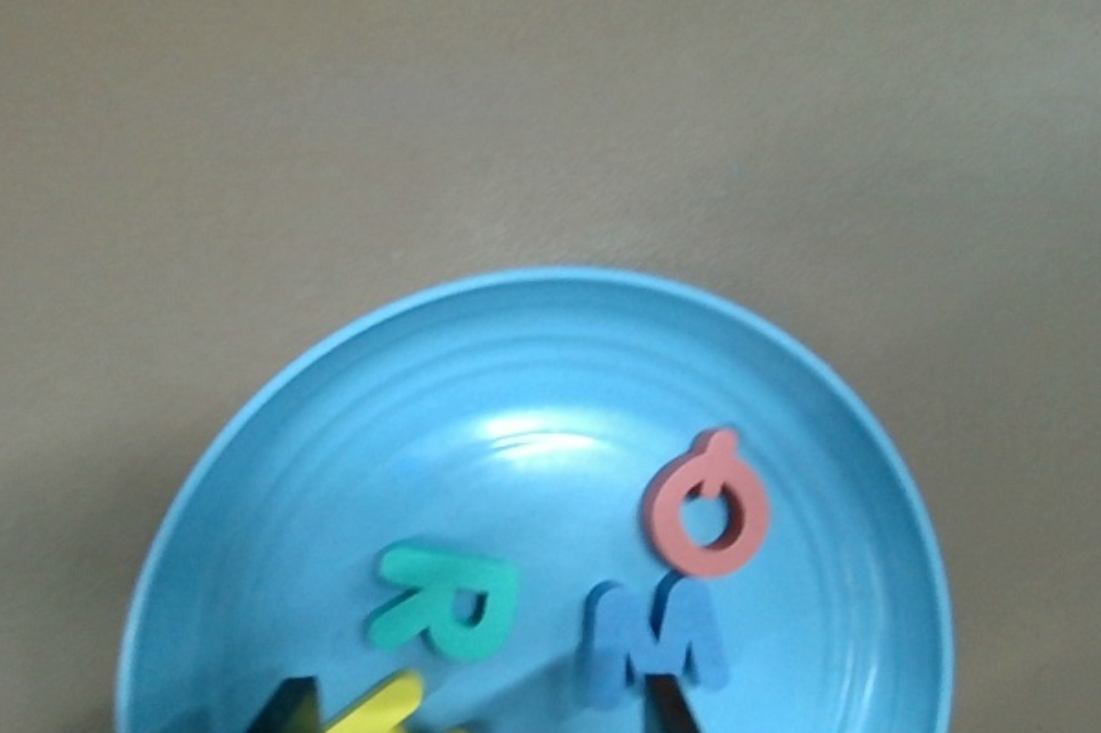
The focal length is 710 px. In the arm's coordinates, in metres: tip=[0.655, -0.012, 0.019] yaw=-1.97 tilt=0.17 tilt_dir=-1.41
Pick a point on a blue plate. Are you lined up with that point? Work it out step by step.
Blue plate: pixel (497, 416)
Going straight down, the gripper lands at: (474, 668)
Gap right in the picture: about 0.007 m
Gap up in the picture: about 0.065 m
Picture right, in the arm's axes = (cos(yaw), sin(yaw)) = (cos(-1.97), sin(-1.97)) = (-0.389, -0.921)
Picture up, in the arm's axes = (-sin(yaw), cos(yaw)) = (0.921, -0.389)
Move = gap right * picture right + gap up * picture up = 0.007 * (-0.389, -0.921) + 0.065 * (0.921, -0.389) = (0.057, -0.032) m
Goal = tip + move = (0.655, -0.012) + (0.057, -0.032) = (0.712, -0.044) m
Length of the move = sqrt(0.057^2 + (-0.032)^2) = 0.065 m
Lined up (within 0.02 m)? 0.065 >= 0.02, so no
